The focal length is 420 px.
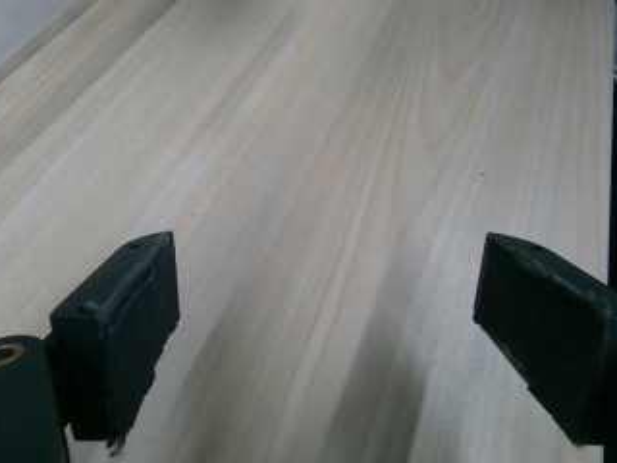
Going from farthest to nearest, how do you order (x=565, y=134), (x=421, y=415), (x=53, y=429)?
1. (x=565, y=134)
2. (x=421, y=415)
3. (x=53, y=429)

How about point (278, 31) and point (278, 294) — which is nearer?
point (278, 294)

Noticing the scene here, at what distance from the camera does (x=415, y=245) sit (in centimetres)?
14.1

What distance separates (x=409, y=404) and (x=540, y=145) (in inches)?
4.57

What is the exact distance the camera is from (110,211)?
13.5 cm

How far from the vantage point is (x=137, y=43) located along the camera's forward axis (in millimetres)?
174

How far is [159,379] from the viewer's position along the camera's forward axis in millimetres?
112

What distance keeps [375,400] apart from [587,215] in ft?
0.343

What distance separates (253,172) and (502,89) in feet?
0.377

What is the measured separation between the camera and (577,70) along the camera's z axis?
0.634 ft

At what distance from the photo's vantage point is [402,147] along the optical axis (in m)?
0.161

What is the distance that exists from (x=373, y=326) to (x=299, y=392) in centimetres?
2.9

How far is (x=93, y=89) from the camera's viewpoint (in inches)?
6.28

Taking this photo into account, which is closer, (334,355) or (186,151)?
(334,355)

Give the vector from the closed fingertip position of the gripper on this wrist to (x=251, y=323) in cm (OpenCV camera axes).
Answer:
(-2.2, 1.9, 0.9)

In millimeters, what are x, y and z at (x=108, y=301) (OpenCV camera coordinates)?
(-30, 11, 62)

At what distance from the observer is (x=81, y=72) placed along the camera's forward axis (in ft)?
0.536

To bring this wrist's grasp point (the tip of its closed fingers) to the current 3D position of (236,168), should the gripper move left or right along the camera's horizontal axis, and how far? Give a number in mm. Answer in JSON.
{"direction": "left", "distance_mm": 31}

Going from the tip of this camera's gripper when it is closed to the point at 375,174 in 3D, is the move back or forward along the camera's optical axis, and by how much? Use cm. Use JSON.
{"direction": "forward", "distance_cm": 4.0}

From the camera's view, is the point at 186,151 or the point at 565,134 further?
the point at 565,134

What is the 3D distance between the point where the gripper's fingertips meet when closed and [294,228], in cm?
2.9

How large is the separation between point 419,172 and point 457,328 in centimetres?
5.8

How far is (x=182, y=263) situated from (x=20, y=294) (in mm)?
47

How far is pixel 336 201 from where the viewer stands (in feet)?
0.479

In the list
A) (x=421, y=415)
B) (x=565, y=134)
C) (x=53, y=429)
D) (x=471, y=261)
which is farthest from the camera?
(x=565, y=134)

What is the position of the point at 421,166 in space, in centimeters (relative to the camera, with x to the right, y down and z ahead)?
(4.2, -2.4, 15.7)

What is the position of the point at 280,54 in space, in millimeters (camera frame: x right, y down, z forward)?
(-12, -76, 179)
